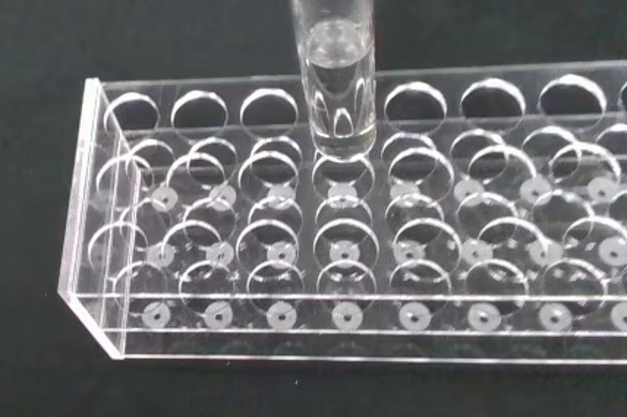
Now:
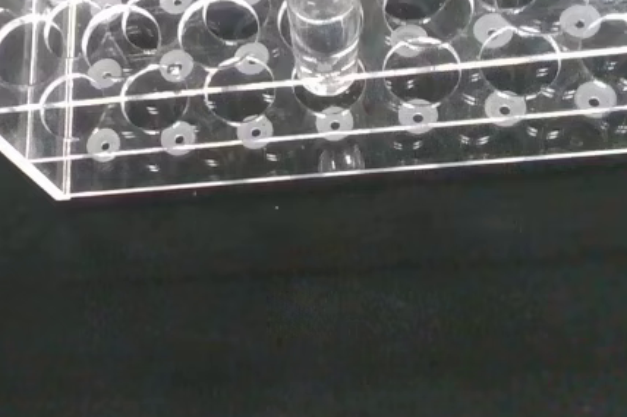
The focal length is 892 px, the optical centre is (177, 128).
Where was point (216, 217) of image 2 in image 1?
[245, 386]
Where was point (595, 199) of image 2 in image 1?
[553, 401]
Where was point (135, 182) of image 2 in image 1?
[179, 348]
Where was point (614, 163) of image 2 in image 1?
[569, 372]
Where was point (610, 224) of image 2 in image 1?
out of view
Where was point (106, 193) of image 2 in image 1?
[154, 357]
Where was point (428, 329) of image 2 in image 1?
out of view
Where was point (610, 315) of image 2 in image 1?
out of view
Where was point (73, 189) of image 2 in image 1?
[128, 351]
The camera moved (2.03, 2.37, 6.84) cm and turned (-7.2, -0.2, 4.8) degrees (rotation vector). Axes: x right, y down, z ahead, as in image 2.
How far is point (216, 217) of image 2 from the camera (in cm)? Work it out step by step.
In image 1: (245, 386)
Lens distortion: small
With the camera's turn undone = (245, 386) rotated by (7.2, 0.2, -4.8) degrees = (262, 262)
Shift in x = 262 − 216 = 46 px
Pixels from centre = 262 − 177 = 85 px
Depth = (focal length × move right − pixels from centre × move ahead) ÷ shift = (892 × 2.03 − 85 × 6.84) ÷ 46 = (1810.76 − 581.4) ÷ 46 = 1229.36 ÷ 46 = 26.7 cm
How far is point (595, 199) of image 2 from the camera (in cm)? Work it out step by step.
In image 1: (553, 401)
Lens distortion: small
With the camera's turn undone = (553, 401) rotated by (7.2, 0.2, -4.8) degrees = (563, 252)
Shift in y = 252 − 199 = 53 px
Pixels from centre = 252 − 128 = 124 px
Depth = (focal length × move down − pixels from centre × move ahead) ÷ shift = (892 × 2.37 − 124 × 6.84) ÷ 53 = (2114.04 − 848.16) ÷ 53 = 1265.88 ÷ 53 = 23.9 cm
